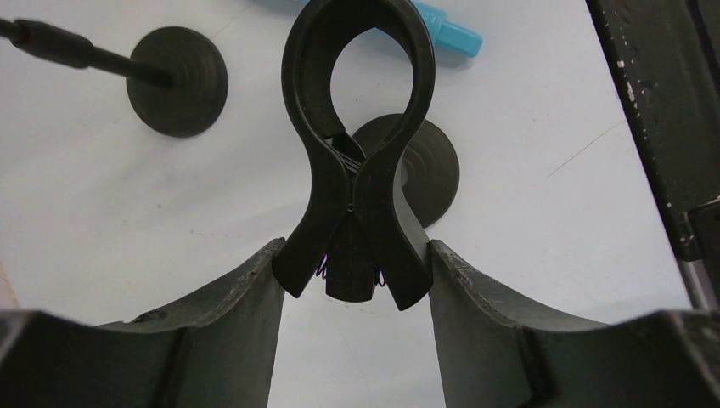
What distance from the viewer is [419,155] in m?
0.326

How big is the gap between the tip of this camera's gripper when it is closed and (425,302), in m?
0.225

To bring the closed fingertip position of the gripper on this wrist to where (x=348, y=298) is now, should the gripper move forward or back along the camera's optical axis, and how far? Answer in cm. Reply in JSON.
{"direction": "back", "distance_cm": 2.5}

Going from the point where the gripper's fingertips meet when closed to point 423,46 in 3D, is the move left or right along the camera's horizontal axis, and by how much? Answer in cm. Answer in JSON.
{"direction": "right", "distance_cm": 1.8}

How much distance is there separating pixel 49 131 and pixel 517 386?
540mm

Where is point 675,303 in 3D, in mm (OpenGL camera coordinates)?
(268, -84, -310)

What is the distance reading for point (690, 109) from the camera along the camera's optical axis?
289 mm

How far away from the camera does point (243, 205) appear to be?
37.9cm

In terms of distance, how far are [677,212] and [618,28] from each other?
0.519ft

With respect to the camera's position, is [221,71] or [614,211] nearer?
[614,211]

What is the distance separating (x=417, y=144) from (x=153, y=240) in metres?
0.310

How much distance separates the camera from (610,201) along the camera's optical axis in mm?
310

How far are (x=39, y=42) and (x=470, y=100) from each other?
0.319 meters

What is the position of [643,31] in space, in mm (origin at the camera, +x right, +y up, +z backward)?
(224, 139, -289)

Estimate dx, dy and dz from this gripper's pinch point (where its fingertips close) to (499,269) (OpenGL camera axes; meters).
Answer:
(0.128, -0.041, -0.186)

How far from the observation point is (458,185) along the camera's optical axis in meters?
0.330

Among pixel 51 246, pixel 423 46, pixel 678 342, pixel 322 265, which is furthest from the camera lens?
pixel 51 246

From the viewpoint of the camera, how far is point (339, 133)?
0.392 feet

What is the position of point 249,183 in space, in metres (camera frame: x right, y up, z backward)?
(-0.117, 0.022, -0.375)

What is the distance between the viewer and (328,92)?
120 millimetres

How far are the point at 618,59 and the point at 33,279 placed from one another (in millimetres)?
671

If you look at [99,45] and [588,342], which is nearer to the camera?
[588,342]

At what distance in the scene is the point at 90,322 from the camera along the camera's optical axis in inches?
17.26

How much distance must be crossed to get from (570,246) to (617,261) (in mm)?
41

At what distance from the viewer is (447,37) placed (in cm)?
30.0

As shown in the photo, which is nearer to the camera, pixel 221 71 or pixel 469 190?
pixel 469 190

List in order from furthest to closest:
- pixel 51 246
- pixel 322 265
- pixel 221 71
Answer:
pixel 51 246
pixel 221 71
pixel 322 265
